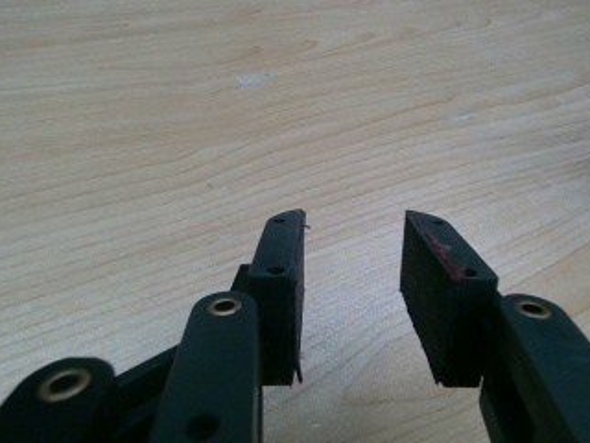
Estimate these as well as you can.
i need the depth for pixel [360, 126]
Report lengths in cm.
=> ~21.6 cm.
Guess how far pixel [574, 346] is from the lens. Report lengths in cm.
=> ~5.7 cm.
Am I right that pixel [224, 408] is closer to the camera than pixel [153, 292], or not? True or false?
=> True.
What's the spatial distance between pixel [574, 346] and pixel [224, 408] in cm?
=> ~5.1 cm.
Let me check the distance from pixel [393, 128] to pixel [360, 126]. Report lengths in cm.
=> ~1.8 cm.
